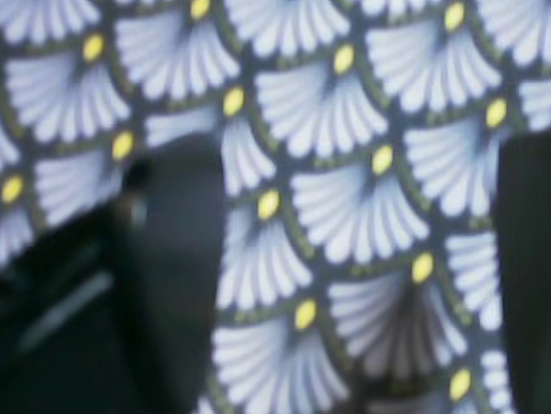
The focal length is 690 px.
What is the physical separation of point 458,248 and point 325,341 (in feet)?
0.120

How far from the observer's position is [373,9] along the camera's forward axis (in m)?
0.172

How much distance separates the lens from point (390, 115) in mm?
164

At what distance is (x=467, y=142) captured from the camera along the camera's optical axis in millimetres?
158

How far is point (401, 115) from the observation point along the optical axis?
164mm

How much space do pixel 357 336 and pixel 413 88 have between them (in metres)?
0.060

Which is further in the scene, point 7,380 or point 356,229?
point 356,229

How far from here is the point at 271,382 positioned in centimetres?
15.6

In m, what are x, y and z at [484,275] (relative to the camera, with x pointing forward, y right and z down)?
(0.151, 0.047, 0.015)

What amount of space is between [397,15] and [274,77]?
0.034 metres

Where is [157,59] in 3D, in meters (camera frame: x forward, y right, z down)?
(0.178, -0.028, -0.036)

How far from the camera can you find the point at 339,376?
153mm

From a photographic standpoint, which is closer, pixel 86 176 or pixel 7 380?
pixel 7 380

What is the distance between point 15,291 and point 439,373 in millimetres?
98

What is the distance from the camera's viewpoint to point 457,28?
0.545 ft

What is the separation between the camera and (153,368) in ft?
0.300

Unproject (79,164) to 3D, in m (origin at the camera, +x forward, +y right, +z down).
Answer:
(0.174, -0.046, -0.010)

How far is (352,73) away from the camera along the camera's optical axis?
0.552 ft

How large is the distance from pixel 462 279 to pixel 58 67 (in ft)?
0.366

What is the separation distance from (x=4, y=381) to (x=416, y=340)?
10.0 centimetres
